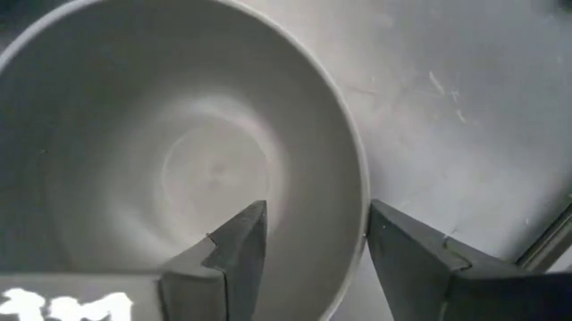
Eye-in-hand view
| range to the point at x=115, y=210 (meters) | 0.14 |
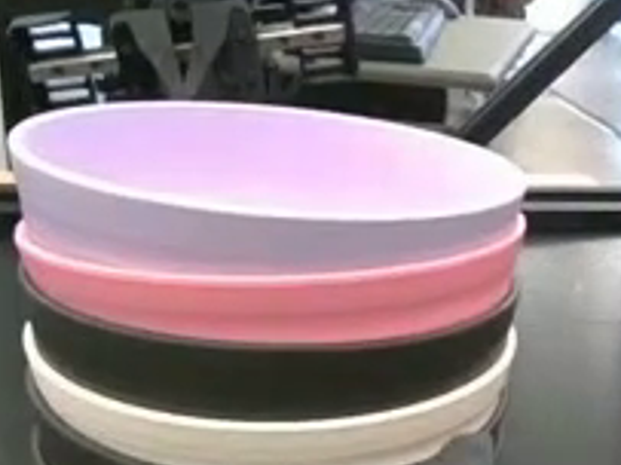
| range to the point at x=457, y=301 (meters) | 0.26 |
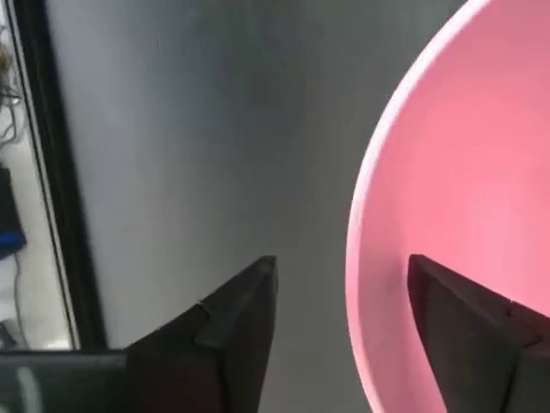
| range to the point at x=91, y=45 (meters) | 0.35 |
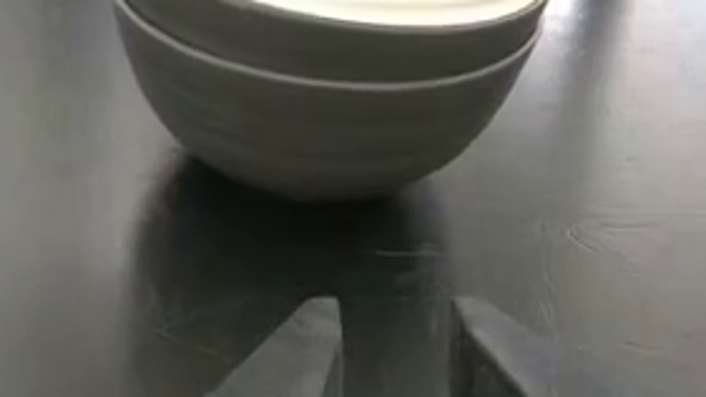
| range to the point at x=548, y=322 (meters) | 0.27 |
